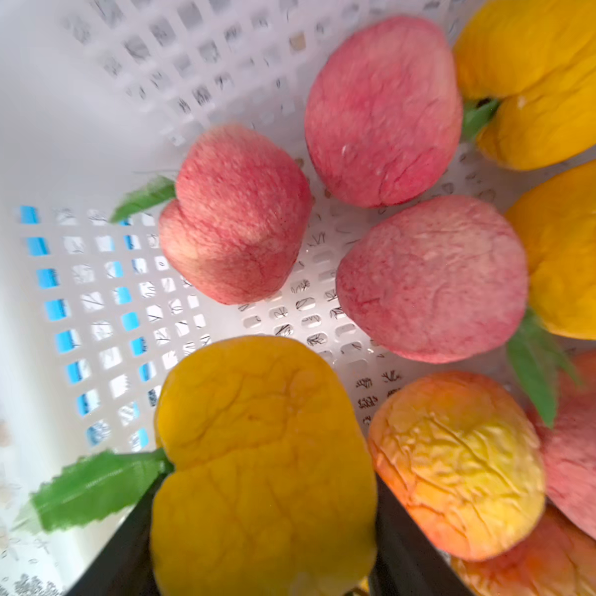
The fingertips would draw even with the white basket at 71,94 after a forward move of 7.5cm.
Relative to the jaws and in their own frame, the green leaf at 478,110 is 8.2cm right, 9.2cm up and 8.3cm forward.
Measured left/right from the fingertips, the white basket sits 7.0cm left.
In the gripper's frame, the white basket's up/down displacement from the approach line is 9.6cm up.
